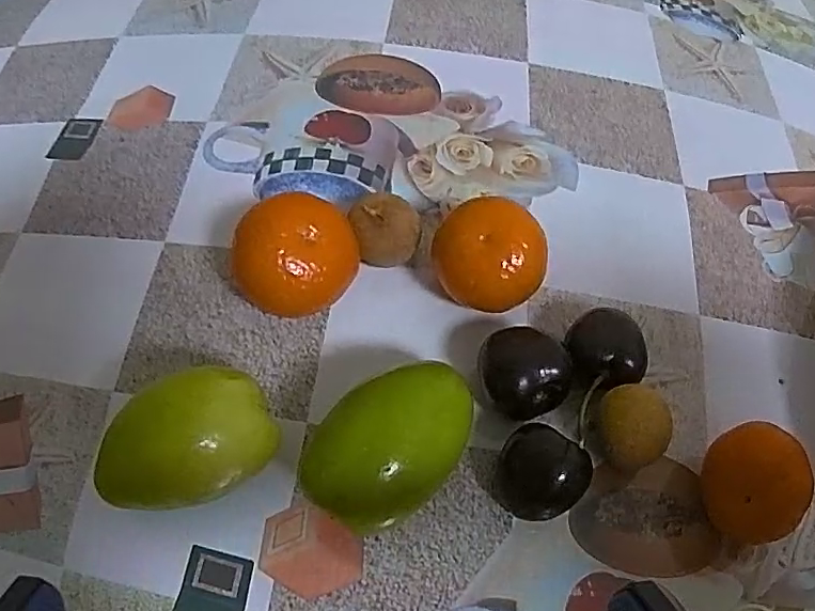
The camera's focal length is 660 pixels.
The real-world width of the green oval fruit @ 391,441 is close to 1.3 inches.
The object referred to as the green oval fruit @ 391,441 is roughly 2.0 inches long.
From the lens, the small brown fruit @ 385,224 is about 8.1 inches away.
